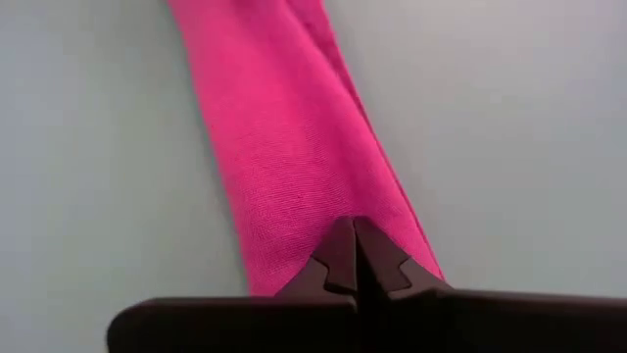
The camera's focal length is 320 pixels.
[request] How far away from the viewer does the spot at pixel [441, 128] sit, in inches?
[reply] 5.3in
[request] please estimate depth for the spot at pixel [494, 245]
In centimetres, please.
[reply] 12.0cm
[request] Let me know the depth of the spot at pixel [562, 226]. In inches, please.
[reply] 4.9in
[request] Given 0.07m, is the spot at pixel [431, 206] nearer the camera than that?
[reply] no
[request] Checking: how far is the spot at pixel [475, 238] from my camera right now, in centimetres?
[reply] 12.0cm
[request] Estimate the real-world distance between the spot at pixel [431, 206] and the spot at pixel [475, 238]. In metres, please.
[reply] 0.020m
